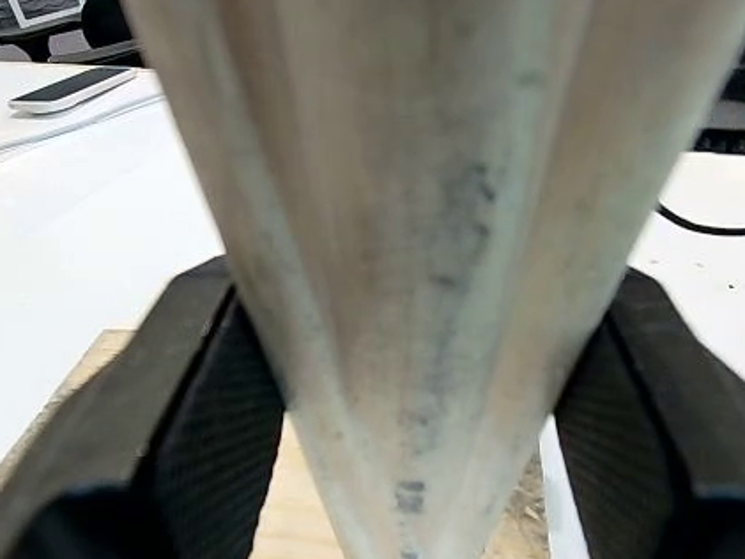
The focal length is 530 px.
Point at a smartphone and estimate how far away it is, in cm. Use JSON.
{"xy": [68, 92], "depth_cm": 61.8}
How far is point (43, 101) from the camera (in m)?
0.594
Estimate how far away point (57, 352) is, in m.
0.297
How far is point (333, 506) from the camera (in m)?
0.102
